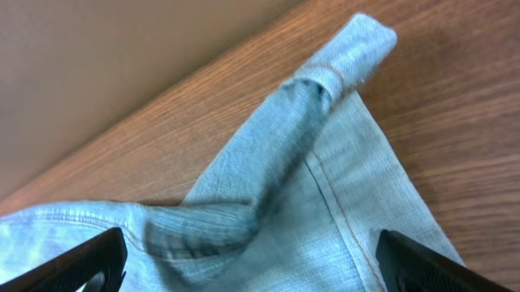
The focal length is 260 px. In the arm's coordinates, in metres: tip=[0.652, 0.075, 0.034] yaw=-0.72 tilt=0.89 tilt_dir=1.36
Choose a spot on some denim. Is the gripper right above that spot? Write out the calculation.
Denim: pixel (302, 189)
Spot straight below the gripper: (292, 240)
Error right in the image ~ 0.006 m
Error up in the image ~ 0.022 m
Image right, in the arm's axes = (cos(yaw), sin(yaw)) = (cos(-0.72), sin(-0.72)) = (0.752, -0.659)
Image up, in the arm's axes = (-sin(yaw), cos(yaw)) = (0.659, 0.752)
Move = error right * image right + error up * image up = 0.006 * (0.752, -0.659) + 0.022 * (0.659, 0.752) = (0.019, 0.013) m
New position = tip + move = (0.652, 0.075) + (0.019, 0.013) = (0.671, 0.088) m
Length of the move = sqrt(0.019**2 + 0.013**2) = 0.023 m
Lined up (within 0.02 m)? 0.023 >= 0.02, so no
